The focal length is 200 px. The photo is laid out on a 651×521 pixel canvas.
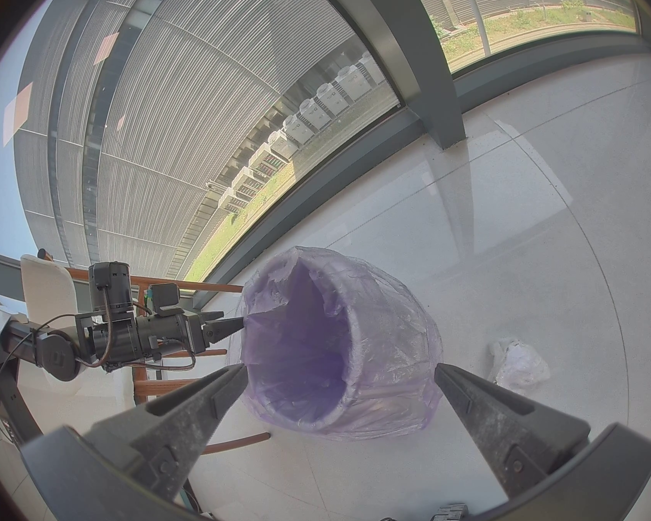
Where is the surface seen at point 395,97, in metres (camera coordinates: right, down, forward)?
(0.156, -0.386, 0.377)

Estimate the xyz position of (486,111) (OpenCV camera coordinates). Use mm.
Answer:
(350, -343, 302)

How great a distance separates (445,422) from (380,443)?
0.152 metres

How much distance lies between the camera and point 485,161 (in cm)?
30.0

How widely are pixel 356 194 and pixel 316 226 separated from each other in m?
0.146

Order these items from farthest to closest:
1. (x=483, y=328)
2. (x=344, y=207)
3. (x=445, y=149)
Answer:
(x=344, y=207) > (x=445, y=149) > (x=483, y=328)

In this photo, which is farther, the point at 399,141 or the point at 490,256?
the point at 399,141

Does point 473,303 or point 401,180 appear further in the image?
point 401,180

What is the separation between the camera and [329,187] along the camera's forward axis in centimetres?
52.2

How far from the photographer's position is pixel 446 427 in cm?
24.8

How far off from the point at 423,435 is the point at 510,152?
1.881 feet

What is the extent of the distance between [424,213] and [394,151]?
0.609 feet

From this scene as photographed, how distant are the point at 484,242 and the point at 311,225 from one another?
439 mm

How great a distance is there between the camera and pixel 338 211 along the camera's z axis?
0.527 metres

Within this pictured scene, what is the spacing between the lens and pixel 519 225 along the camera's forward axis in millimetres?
248

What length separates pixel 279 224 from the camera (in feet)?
2.015

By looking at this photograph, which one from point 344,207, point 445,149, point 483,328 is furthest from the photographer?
point 344,207

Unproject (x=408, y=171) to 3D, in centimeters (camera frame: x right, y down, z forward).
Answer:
(18.5, -20.5, 41.3)

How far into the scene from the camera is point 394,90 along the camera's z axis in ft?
1.192

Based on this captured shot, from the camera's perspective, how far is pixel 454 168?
1.126 feet

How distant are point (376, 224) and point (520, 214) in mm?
293

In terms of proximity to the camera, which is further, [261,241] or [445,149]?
[261,241]

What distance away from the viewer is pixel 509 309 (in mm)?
239
